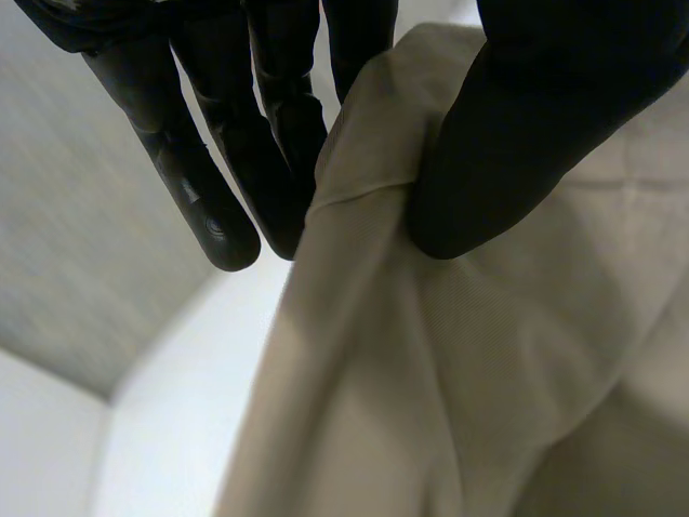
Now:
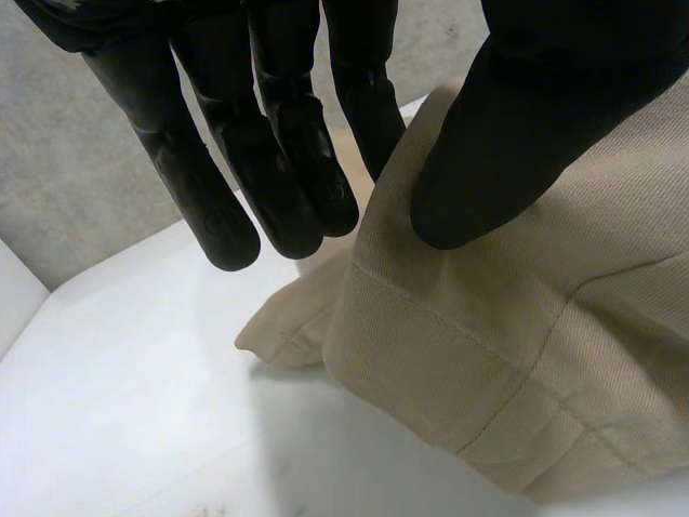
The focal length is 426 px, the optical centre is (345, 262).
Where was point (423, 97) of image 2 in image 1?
hidden
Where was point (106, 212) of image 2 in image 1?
[133, 313]
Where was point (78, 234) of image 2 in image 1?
[115, 342]
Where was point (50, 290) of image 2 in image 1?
[105, 397]
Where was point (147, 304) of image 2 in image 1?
[208, 406]
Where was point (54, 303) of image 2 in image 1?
[119, 417]
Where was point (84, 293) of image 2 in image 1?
[143, 401]
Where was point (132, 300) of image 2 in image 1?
[192, 402]
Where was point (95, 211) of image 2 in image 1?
[123, 316]
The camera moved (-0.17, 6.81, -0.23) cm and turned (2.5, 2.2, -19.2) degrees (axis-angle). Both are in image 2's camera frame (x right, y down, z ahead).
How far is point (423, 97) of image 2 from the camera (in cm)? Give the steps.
Same point in image 1: hidden, so can't triangulate
Estimated depth ≈ 73.9 cm
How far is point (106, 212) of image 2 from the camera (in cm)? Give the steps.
Same point in image 1: (133, 313)
Lens distortion: small
With the camera's turn undone = (133, 313) rotated by (-2.5, -2.2, 19.2) degrees = (104, 256)
Disparity in y = 256 - 212 = 44 px
Pixels from centre = 256 - 262 = -6 px
Depth = (focal length × move down - pixels from centre × move ahead) / disparity = (426 × 6.81 - (-6) × (-0.23)) / 44 = (2901.06 - 1.38) / 44 = 2899.68 / 44 = 65.9 cm
